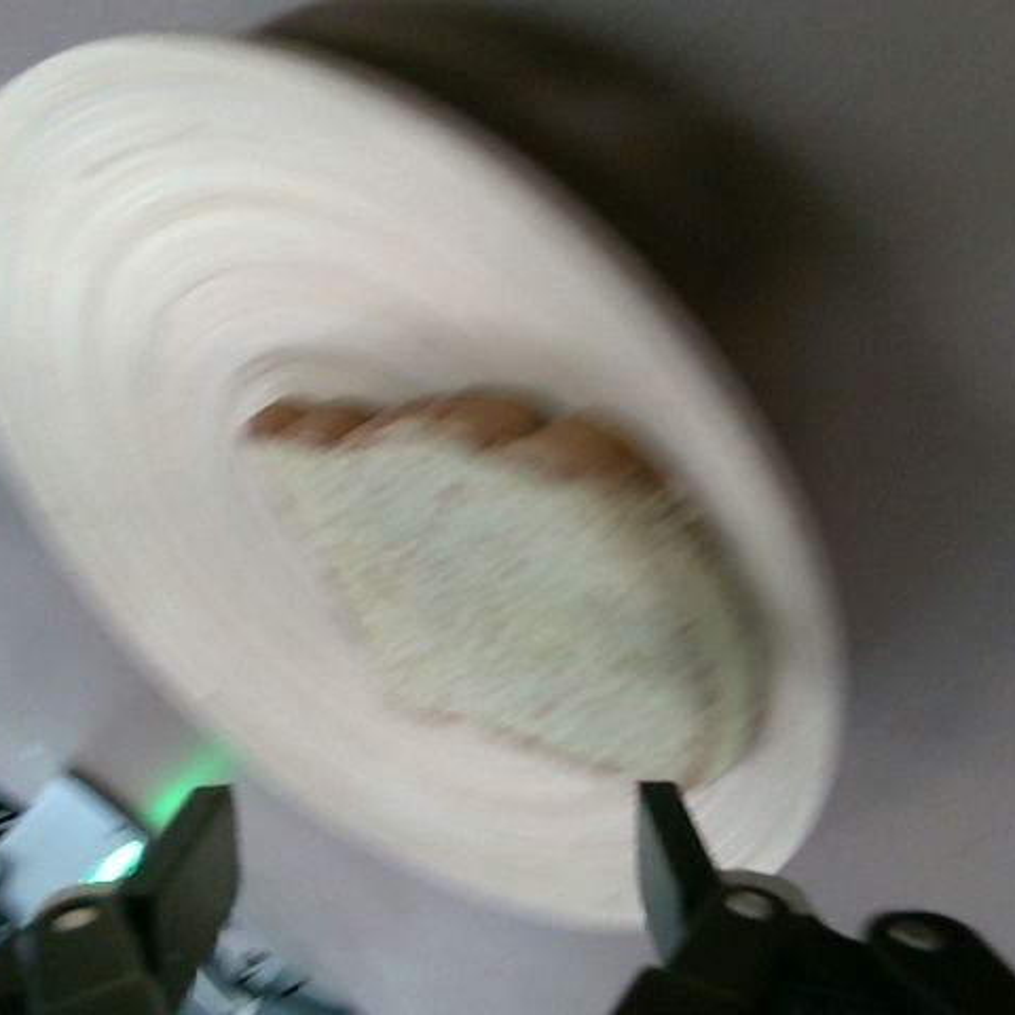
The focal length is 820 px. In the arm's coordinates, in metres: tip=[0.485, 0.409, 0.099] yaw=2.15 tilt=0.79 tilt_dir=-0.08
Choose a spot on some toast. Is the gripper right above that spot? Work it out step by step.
Toast: at (506, 593)
Going straight down, the gripper lands at: (570, 618)
Error right in the picture ≈ -0.019 m
Error up in the picture ≈ -0.003 m
Picture right, in the arm's axes = (cos(yaw), sin(yaw)) = (cos(2.15), sin(2.15)) = (-0.547, 0.837)
Picture up, in the arm's axes = (-sin(yaw), cos(yaw)) = (-0.837, -0.547)
Move = error right × picture right + error up × picture up = -0.019 × (-0.547, 0.837) + (-0.003) × (-0.837, -0.547) = (0.013, -0.014) m
Target = tip + move = (0.485, 0.409) + (0.013, -0.014) = (0.498, 0.395) m
Distance to move = √(0.013² + (-0.014)²) = 0.019 m
Lined up (within 0.02 m)? 0.019 < 0.02, so yes
